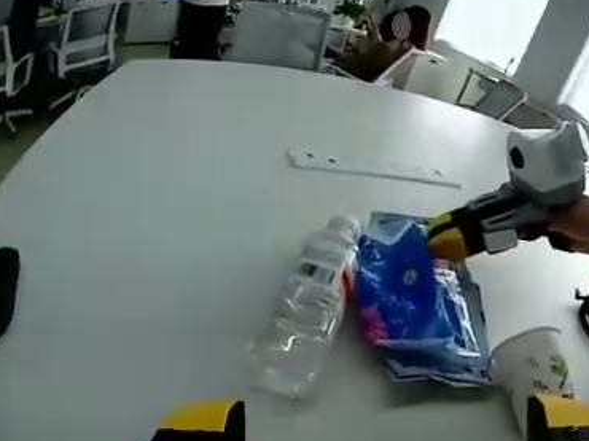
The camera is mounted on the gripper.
Is the distance from the camera to the white round table at (139, 195) smaller than the distance from the camera to the surface at (204, 121)? True or false? true
Can you tell how far the paper cup at (529, 360) is from the camera (cm)? Reply in plain English. The image puts the paper cup at (529, 360) at a depth of 19.7 cm.
In this picture, how far from the camera is the blue tissue packet at (417, 309) (cm)? Reply in plain English. In camera coordinates, the blue tissue packet at (417, 309) has a depth of 24.9 cm.
What's the depth to the white power strip at (374, 166) (cm)? Reply in plain English. The distance between the lens and the white power strip at (374, 166) is 51.6 cm.
In terms of distance from the camera, by what margin does the surface at (500, 2) exceed the surface at (207, 300) (cm)? Reply in plain English. Relative to the surface at (207, 300), the surface at (500, 2) is further back by 247.2 cm.
Which is farther from the spot the photo was taken from, the surface at (341, 351) or the surface at (397, 43)? Reply in plain English. Of the surface at (341, 351) and the surface at (397, 43), the more distant from the viewpoint is the surface at (397, 43).
